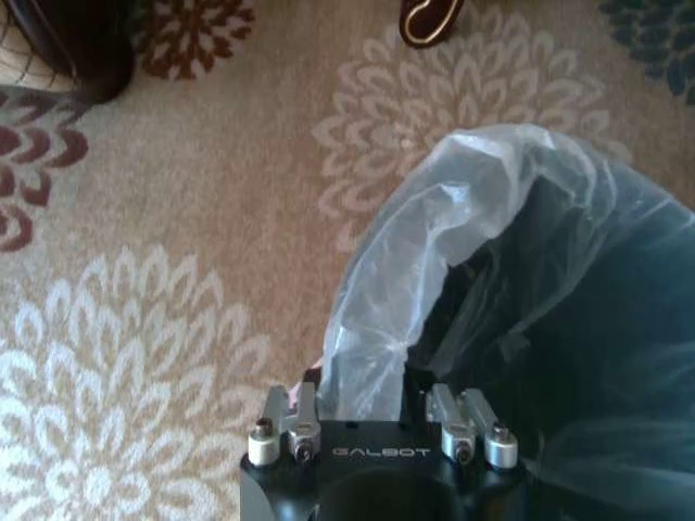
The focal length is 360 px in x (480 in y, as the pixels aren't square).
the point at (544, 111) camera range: 593 millimeters
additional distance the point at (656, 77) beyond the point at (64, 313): 92 millimeters
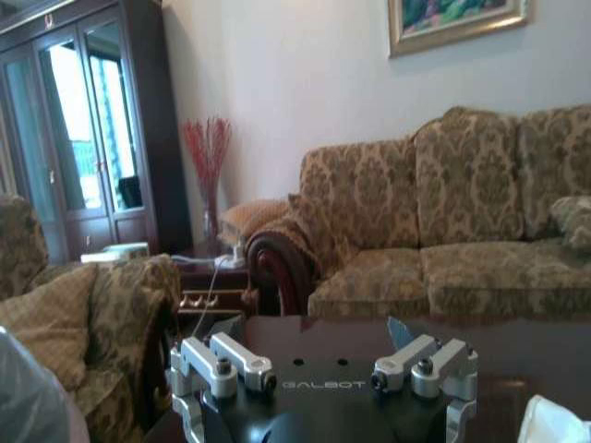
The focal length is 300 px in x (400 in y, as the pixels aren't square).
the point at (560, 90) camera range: 1804 millimeters
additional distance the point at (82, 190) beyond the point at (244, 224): 611 millimeters
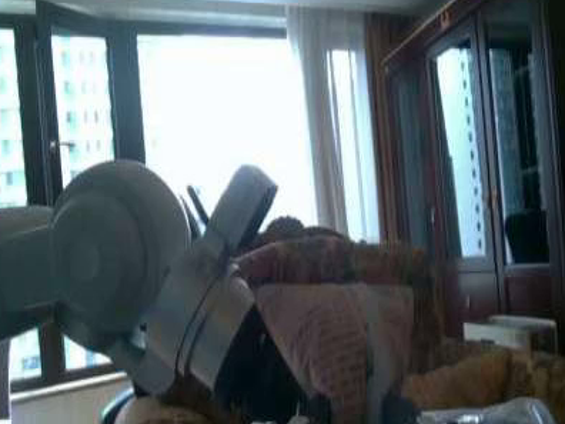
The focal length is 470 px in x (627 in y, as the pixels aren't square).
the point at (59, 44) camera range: 3500 millimeters
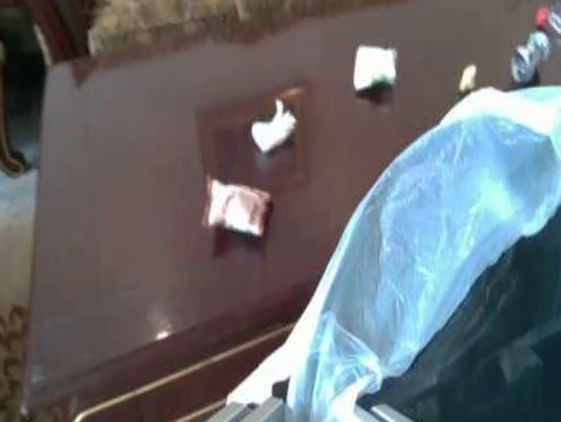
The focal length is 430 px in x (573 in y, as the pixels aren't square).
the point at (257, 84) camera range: 1052 millimeters
